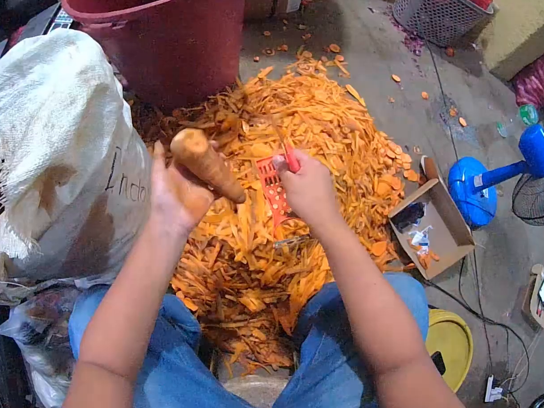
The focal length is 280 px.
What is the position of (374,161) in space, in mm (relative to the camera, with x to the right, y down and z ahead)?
(324, -139, 825)

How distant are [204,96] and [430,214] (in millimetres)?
823

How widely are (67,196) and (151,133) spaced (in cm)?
58.1

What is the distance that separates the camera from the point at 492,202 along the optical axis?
0.894m

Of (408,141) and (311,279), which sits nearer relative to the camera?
(311,279)

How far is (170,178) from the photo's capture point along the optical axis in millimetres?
312

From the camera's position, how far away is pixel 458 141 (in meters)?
1.003

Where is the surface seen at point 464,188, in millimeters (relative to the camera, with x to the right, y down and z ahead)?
(758, -76, 886)

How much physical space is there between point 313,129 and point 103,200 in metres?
0.516

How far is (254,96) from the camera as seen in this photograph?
824 mm

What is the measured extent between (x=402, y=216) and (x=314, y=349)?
0.579 m

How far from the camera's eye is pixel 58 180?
0.882 ft

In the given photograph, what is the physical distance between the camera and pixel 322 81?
2.904 feet

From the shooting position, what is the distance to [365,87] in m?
0.990

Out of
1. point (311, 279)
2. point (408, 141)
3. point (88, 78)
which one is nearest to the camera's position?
point (88, 78)

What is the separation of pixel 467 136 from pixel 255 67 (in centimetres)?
100.0

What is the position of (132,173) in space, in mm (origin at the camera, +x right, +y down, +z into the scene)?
(-276, -65, 494)

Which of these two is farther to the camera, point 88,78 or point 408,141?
point 408,141

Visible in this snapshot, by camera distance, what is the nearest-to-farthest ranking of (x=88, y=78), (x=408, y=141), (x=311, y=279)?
(x=88, y=78), (x=311, y=279), (x=408, y=141)

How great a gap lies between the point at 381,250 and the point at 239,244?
0.504 m

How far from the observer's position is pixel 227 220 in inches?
23.44

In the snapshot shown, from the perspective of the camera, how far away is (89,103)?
0.926 feet
